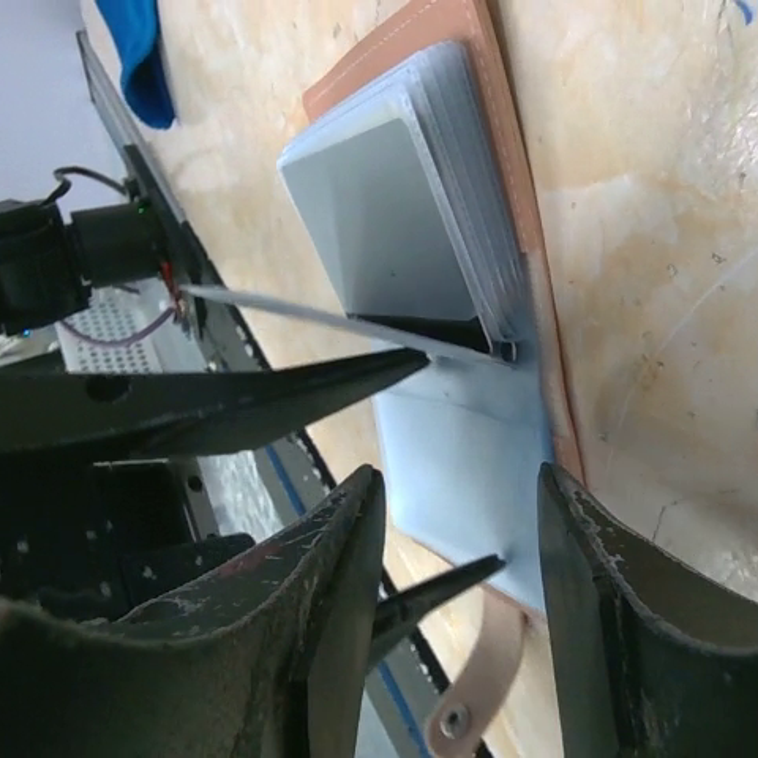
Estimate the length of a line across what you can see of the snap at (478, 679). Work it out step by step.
Physical size: about 1.7 cm
Opposite edges: (460, 671), (509, 692)
Size in pixels = sqrt((509 - 460)^2 + (692 - 671)^2) = 53 px
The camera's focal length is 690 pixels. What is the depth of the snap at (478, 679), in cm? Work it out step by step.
Depth = focal length * physical size / size in pixels = 690 * 1.7 / 53 = 22.1 cm
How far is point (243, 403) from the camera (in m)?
0.171
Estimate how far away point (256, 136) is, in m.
0.295
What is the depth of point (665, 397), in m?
0.128
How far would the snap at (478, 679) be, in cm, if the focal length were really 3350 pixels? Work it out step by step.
Depth = focal length * physical size / size in pixels = 3350 * 1.7 / 53 = 107.5 cm
